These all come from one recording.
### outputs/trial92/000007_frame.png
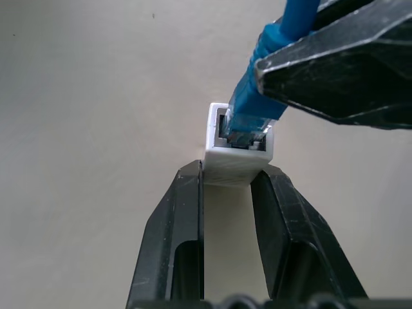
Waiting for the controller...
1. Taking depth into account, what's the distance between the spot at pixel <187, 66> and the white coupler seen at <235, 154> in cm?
Roughly 6.1 centimeters.
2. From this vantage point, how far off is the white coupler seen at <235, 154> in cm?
7.9 centimeters, roughly.
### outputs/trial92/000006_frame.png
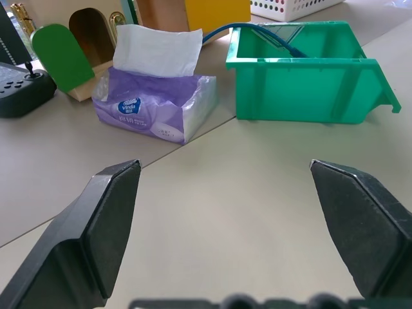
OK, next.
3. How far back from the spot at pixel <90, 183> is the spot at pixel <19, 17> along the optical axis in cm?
The spot at pixel <19, 17> is farther by 19.0 centimeters.
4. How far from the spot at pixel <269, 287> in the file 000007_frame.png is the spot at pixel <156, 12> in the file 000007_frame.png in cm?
Straight line: 12.6 centimeters.
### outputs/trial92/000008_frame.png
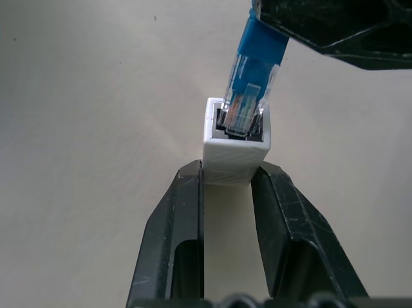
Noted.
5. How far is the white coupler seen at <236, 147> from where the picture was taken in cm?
It's roughly 7.8 centimeters from the lens.
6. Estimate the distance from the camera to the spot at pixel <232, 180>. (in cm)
Depth: 9.7 centimeters.
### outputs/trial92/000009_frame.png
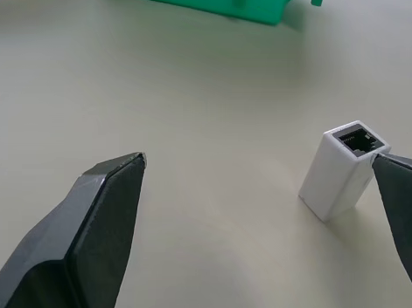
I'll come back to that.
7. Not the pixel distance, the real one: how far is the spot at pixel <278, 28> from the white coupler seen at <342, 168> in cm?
They're about 17.3 centimeters apart.
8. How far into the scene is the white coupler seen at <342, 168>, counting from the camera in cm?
It's roughly 11.7 centimeters from the lens.
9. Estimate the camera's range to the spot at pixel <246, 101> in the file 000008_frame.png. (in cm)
It's about 7.4 centimeters away.
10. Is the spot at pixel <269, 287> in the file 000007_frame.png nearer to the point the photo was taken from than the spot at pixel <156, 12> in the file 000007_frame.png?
yes
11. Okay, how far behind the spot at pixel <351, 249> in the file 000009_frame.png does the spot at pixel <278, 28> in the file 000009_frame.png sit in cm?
12.7 centimeters, approximately.
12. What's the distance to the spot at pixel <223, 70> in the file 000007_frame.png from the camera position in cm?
Maybe 12.6 centimeters.
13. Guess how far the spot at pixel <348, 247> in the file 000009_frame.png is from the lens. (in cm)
13.1 centimeters, roughly.
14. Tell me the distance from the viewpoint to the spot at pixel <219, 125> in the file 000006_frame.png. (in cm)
I'd say 29.7 centimeters.
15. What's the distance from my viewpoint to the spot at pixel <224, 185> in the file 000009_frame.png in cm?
Close to 14.7 centimeters.
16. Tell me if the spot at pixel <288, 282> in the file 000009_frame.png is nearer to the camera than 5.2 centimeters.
no
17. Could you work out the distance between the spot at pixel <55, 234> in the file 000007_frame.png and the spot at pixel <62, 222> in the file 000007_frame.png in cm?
Estimated: 0.5 centimeters.
